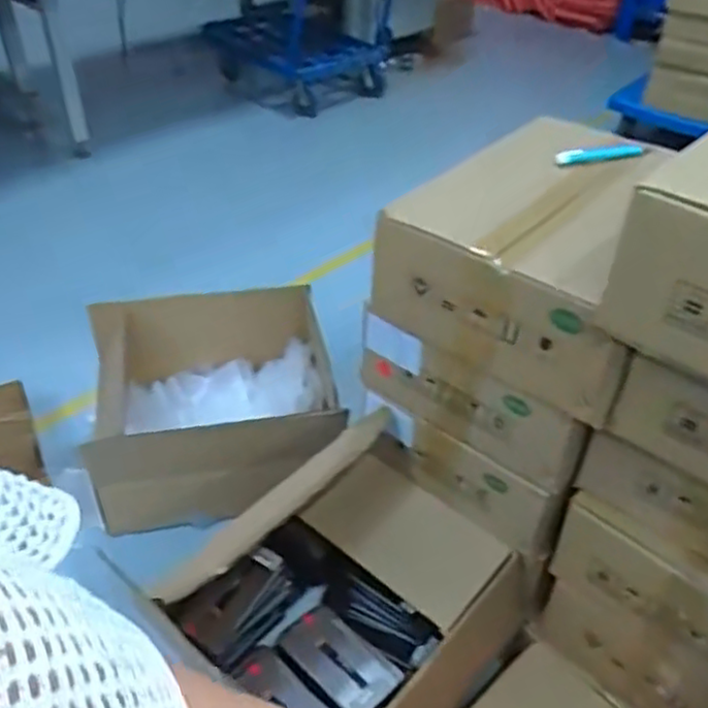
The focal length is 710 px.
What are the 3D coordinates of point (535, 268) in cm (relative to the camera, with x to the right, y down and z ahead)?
(18.7, -8.8, 73.1)

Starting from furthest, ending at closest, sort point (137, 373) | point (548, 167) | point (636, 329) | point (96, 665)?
point (137, 373), point (548, 167), point (636, 329), point (96, 665)

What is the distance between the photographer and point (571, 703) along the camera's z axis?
0.924 metres

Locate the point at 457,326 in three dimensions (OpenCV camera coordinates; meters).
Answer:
(0.119, -0.031, 0.810)

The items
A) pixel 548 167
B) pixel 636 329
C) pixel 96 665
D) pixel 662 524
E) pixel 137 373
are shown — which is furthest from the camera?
pixel 137 373

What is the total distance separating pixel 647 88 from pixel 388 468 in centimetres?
197.7

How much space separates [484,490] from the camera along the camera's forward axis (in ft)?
3.073

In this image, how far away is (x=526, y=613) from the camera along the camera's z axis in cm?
100.5

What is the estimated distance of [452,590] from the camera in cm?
105.9

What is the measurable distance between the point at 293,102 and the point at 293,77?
13.0 cm

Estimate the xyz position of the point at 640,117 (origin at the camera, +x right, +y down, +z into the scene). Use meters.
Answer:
(0.927, -0.766, 2.288)

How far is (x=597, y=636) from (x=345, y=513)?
0.376 metres

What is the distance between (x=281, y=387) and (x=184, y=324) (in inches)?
8.83

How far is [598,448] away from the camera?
2.735 ft

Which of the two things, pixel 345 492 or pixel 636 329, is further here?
pixel 345 492

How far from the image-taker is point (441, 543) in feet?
3.490

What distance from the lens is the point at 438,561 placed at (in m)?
1.061

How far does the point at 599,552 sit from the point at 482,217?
439 mm

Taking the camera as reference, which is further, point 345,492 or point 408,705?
point 345,492

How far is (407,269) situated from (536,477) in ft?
0.957

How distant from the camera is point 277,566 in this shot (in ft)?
3.172

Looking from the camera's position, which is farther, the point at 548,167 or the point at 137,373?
the point at 137,373

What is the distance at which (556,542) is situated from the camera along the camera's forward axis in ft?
3.027
